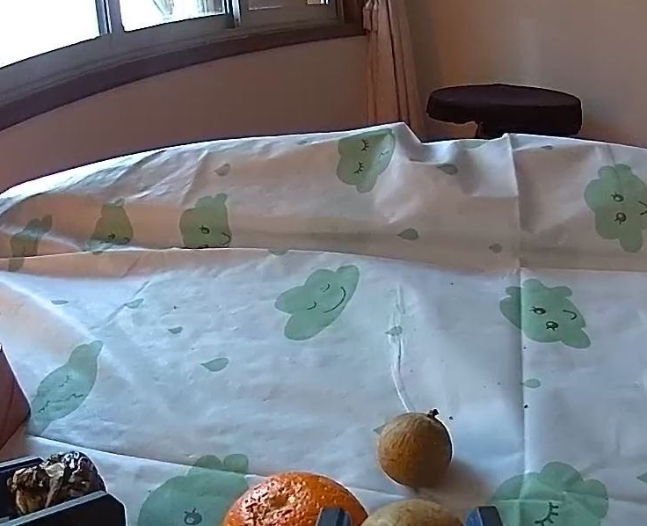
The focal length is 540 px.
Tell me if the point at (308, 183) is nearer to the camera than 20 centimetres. No
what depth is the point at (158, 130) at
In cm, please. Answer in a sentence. The point at (158, 130) sits 152.8 centimetres from the camera.
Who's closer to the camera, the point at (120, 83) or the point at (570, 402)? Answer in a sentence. Comparing the point at (120, 83) with the point at (570, 402), the nearer to the camera is the point at (570, 402).
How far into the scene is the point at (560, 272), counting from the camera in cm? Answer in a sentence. The distance from the camera to the point at (560, 272) is 30.1 centimetres.
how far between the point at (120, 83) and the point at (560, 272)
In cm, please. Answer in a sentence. As the crow flies, the point at (120, 83) to the point at (560, 272) is 139.8 centimetres.
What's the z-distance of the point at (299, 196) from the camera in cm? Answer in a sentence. The point at (299, 196) appears at a camera distance of 37.8 centimetres.
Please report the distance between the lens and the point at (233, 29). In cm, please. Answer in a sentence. The range from the camera to the point at (233, 29) is 177.7 centimetres.
